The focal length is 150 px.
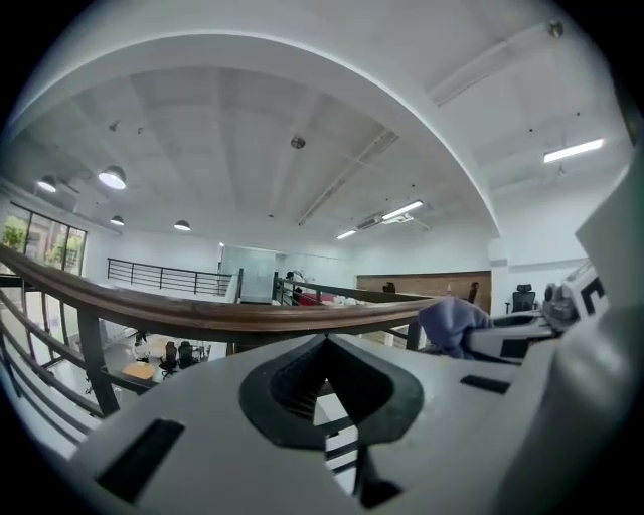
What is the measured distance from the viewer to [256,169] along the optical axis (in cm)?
335.8

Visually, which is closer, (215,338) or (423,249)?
(215,338)

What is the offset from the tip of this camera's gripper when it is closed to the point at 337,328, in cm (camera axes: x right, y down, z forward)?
(2.4, 12.6, 26.7)

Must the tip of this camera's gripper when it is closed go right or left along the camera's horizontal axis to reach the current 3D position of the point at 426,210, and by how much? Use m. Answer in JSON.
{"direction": "right", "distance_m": 3.143}

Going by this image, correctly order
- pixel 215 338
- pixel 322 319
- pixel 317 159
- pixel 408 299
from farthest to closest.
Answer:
pixel 317 159 → pixel 408 299 → pixel 322 319 → pixel 215 338

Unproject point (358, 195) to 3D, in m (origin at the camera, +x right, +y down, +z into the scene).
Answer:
(0.945, -1.820, 4.049)

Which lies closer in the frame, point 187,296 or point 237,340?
point 237,340

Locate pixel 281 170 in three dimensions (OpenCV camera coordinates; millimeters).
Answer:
(-1103, -2250, 3413)

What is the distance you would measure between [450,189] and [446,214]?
0.925 metres

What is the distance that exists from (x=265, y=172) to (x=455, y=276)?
18.898 feet

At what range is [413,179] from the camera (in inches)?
117.55

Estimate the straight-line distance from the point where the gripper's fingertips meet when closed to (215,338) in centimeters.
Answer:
30.4

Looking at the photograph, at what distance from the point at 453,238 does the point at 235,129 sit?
573.7 centimetres

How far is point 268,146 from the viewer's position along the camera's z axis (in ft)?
8.701

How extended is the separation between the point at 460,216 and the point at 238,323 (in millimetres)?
5005

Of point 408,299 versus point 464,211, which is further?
point 464,211

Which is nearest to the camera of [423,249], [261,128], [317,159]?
[261,128]

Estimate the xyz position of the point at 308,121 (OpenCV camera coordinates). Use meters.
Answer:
(-0.289, -2.386, 2.063)

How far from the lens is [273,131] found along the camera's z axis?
227.5cm

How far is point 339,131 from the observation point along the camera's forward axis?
2226 mm

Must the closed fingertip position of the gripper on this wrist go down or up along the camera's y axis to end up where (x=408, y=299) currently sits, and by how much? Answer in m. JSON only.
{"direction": "down", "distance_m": 0.175}

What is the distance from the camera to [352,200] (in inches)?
171.04

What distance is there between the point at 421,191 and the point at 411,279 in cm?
277.8

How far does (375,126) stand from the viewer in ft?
6.593

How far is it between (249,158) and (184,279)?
5.118 metres

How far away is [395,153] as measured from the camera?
2.405 meters

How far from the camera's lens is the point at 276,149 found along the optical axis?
107.99 inches
